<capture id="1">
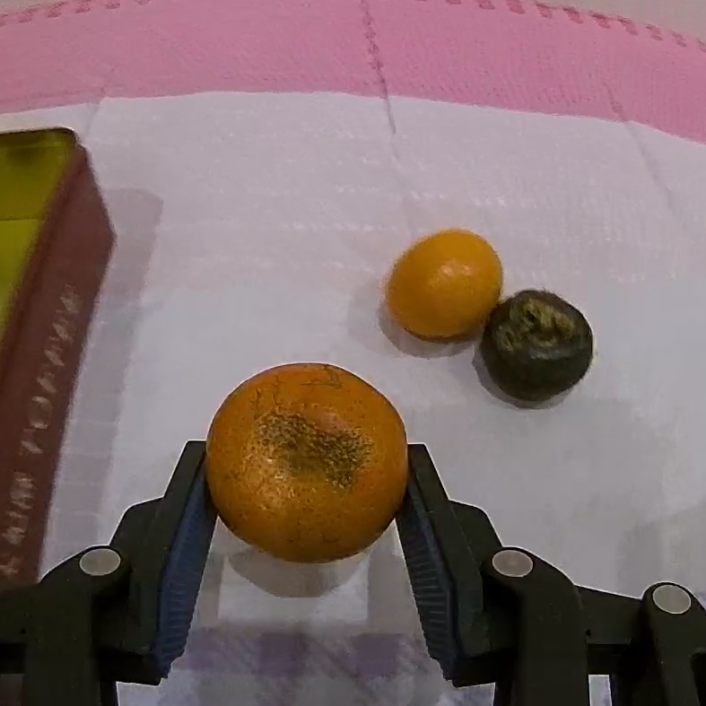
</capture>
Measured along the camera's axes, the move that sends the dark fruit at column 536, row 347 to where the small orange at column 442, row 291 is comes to 1.2 inches to the left, 0.7 inches up and 0.3 inches forward.
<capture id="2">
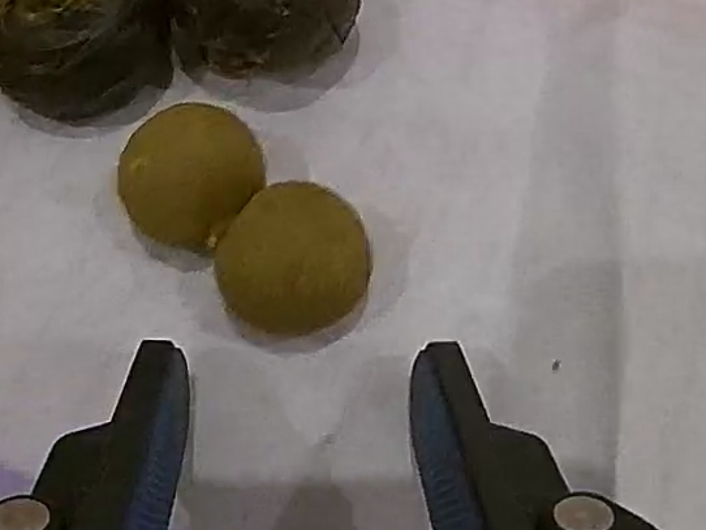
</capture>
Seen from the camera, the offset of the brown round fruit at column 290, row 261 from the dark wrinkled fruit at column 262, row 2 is 0.2 inches to the right, 1.7 inches down and 0.6 inches back.
